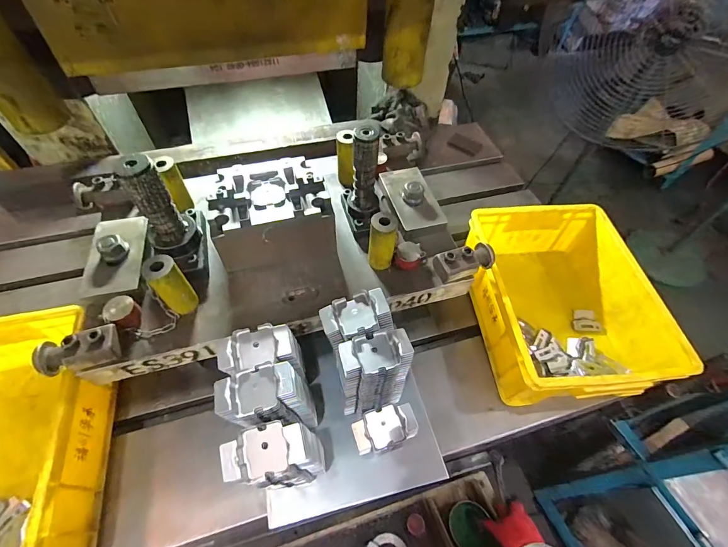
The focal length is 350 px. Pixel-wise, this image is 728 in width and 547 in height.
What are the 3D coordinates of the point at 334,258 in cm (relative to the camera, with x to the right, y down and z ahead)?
(-5.1, -2.6, 59.8)

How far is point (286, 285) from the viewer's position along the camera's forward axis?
22.35 inches

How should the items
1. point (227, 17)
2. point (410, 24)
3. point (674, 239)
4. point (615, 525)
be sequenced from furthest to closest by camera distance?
point (674, 239)
point (615, 525)
point (410, 24)
point (227, 17)

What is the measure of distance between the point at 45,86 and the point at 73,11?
63 mm

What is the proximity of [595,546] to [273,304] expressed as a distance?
1.358 metres

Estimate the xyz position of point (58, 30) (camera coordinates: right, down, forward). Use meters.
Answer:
(-0.215, -0.171, 0.249)

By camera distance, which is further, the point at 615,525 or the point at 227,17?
the point at 615,525

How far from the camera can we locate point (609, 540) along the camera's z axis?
1153 mm

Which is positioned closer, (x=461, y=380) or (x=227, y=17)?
(x=227, y=17)

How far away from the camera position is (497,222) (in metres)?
0.708

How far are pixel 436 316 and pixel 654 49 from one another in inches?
50.54

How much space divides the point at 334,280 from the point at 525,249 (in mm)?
466

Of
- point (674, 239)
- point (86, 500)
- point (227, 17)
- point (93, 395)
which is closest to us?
point (227, 17)

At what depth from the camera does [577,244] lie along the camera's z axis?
75.4cm

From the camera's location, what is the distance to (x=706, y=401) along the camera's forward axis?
111.6 cm

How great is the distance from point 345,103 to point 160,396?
1072 millimetres

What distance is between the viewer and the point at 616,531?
1172 mm

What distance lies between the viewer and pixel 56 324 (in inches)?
21.40

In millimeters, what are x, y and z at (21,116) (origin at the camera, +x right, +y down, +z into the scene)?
(-257, -117, 265)

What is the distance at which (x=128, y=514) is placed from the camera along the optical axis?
49.7cm

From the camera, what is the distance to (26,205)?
2.606ft

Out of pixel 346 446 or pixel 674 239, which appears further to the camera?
pixel 674 239

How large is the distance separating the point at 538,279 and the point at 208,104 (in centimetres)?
114.7
